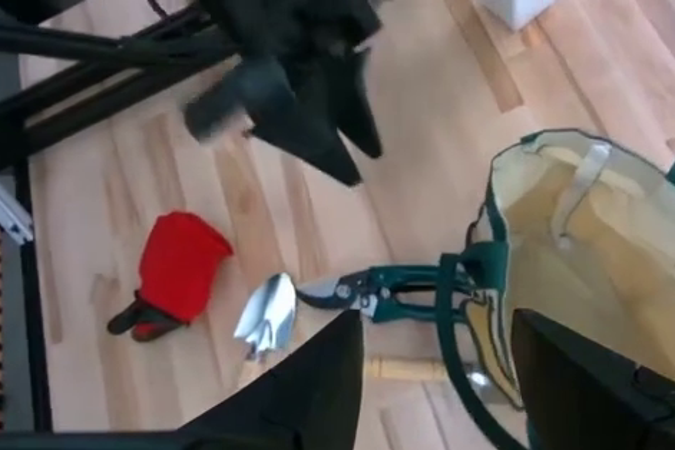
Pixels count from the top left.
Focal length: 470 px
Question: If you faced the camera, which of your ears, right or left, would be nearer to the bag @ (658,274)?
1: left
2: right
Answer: 1

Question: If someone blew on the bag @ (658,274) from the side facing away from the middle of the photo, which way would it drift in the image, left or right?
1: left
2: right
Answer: 1

